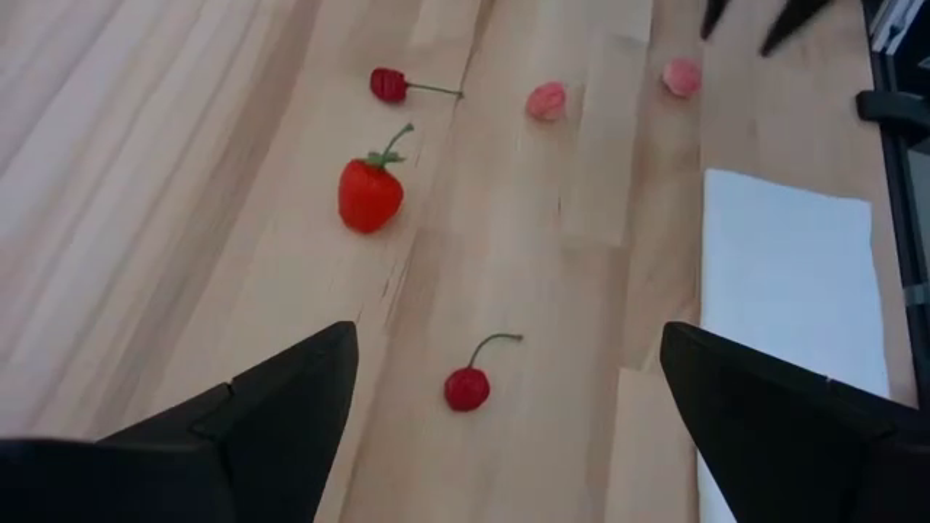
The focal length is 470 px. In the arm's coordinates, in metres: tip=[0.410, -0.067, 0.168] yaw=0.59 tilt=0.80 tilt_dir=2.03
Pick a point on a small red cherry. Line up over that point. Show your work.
Small red cherry: at (467, 382)
Where the gripper would land: (447, 430)
Error right in the image ≈ 0.009 m
Error up in the image ≈ 0.024 m
Image right, in the arm's axes = (cos(yaw), sin(yaw)) = (cos(0.59), sin(0.59)) = (0.831, 0.556)
Image up, in the arm's axes = (-sin(yaw), cos(yaw)) = (-0.556, 0.831)
Move = error right × image right + error up × image up = 0.009 × (0.831, 0.556) + 0.024 × (-0.556, 0.831) = (-0.006, 0.025) m
New position = tip + move = (0.410, -0.067) + (-0.006, 0.025) = (0.404, -0.042) m
Distance to move = √((-0.006)² + 0.025²) = 0.026 m
Already lined up (within 0.02 m)? 0.026 ≥ 0.02, so no
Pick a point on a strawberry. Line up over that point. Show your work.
Strawberry: at (369, 186)
Where the gripper would land: (447, 430)
Error right in the image ≈ -0.051 m
Error up in the image ≈ 0.132 m
Image right, in the arm's axes = (cos(yaw), sin(yaw)) = (cos(0.59), sin(0.59)) = (0.831, 0.556)
Image up, in the arm's axes = (-sin(yaw), cos(yaw)) = (-0.556, 0.831)
Move = error right × image right + error up × image up = -0.051 × (0.831, 0.556) + 0.132 × (-0.556, 0.831) = (-0.116, 0.081) m
New position = tip + move = (0.410, -0.067) + (-0.116, 0.081) = (0.294, 0.014) m
Distance to move = √((-0.116)² + 0.081²) = 0.141 m
Already lined up (within 0.02 m)? 0.141 ≥ 0.02, so no
